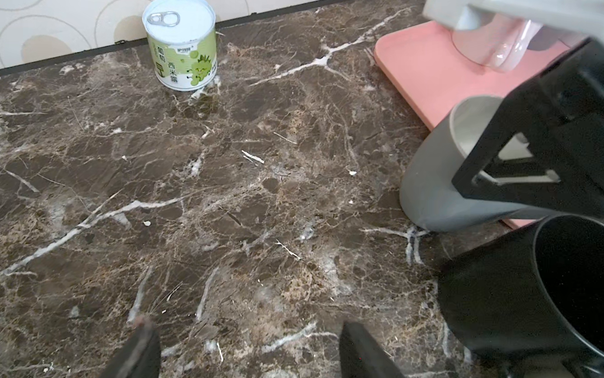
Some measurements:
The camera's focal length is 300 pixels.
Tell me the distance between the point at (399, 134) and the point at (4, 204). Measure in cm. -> 40.2 cm
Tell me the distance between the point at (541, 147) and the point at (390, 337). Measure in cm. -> 17.1 cm
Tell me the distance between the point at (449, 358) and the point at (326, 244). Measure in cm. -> 12.2 cm
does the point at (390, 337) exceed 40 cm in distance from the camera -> no
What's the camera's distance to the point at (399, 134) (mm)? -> 359 mm
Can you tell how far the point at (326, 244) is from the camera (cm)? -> 28.8 cm
